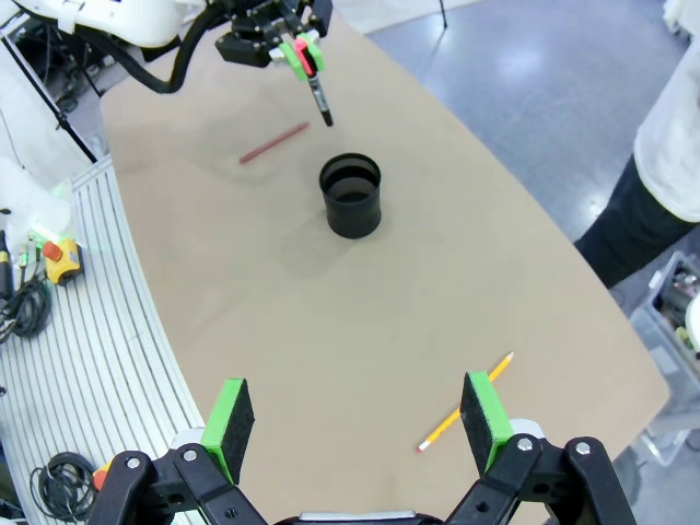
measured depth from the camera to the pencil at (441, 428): 46.9 cm
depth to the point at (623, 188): 80.1 cm
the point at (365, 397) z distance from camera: 50.0 cm
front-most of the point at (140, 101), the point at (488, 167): the point at (488, 167)
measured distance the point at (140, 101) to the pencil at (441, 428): 88.7 cm
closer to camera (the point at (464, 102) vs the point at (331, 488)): the point at (331, 488)
